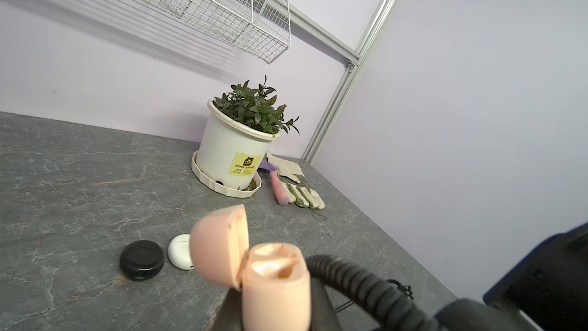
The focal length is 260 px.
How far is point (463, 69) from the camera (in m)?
0.718
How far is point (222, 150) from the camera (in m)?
0.515
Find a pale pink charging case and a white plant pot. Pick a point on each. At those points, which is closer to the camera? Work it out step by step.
Pale pink charging case: pixel (266, 271), depth ~ 7.5 cm
White plant pot: pixel (233, 149), depth ~ 51.3 cm
Comparison: 7.5 < 51.3
Closer to the camera: pale pink charging case
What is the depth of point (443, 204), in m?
0.710
